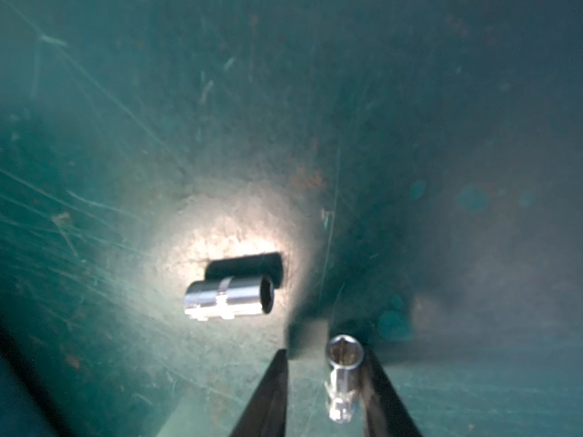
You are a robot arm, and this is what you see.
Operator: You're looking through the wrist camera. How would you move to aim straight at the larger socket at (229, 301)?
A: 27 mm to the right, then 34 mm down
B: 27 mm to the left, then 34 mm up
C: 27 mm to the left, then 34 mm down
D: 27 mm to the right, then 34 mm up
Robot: B
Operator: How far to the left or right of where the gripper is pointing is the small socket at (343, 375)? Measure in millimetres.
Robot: 8 mm to the right
